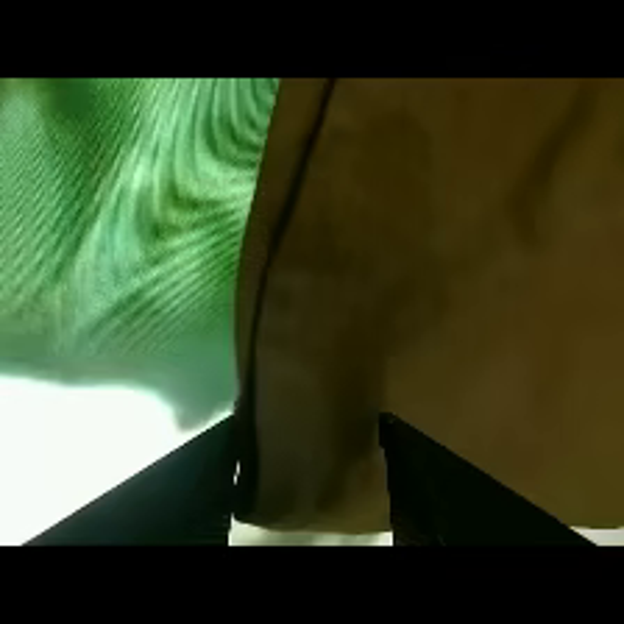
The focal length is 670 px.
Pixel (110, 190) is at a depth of 5.5 inches.
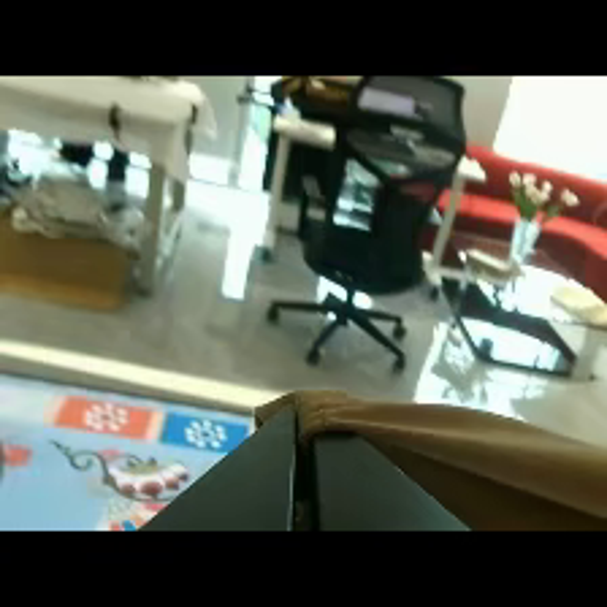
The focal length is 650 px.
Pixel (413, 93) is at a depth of 89.2 inches.
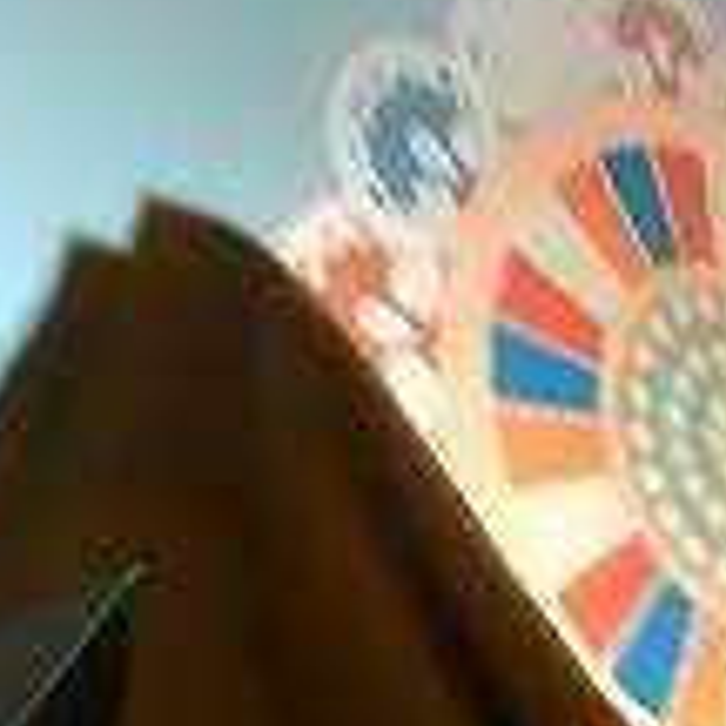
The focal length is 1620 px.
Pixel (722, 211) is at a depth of 17.9 inches.
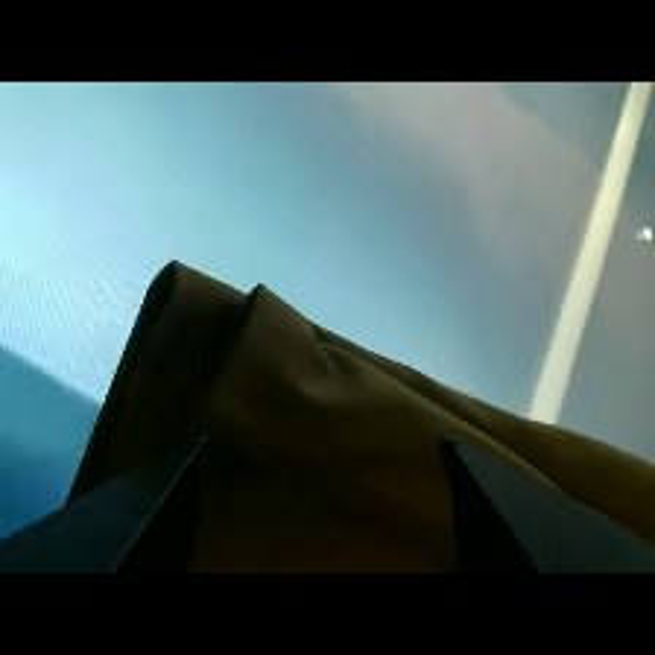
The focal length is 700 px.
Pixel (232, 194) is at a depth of 10.0 inches.
